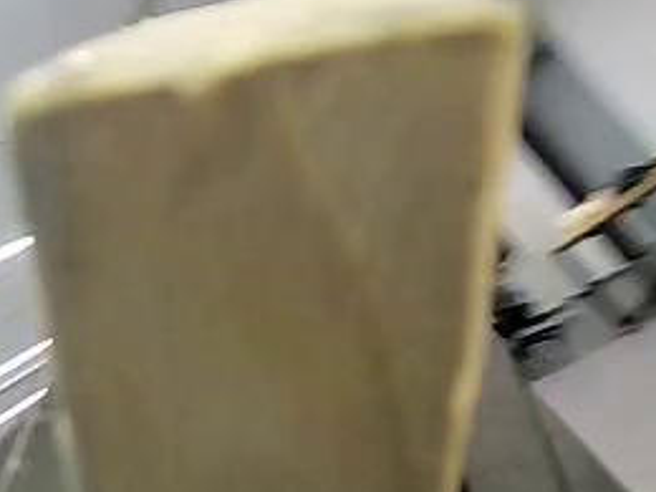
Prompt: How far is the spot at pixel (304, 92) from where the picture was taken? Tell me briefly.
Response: Close to 4.8 cm.

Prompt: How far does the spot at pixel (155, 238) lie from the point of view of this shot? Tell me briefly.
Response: Maybe 5.0 cm.

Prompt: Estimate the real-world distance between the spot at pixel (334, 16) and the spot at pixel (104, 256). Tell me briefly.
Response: 2.2 cm or so.

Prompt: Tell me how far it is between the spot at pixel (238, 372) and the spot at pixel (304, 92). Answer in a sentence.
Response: I'd say 2.0 cm.

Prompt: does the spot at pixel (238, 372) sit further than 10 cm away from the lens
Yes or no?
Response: no

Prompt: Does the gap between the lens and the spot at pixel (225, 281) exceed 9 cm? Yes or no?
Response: no

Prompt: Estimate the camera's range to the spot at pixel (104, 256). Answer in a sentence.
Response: I'd say 5.0 cm.

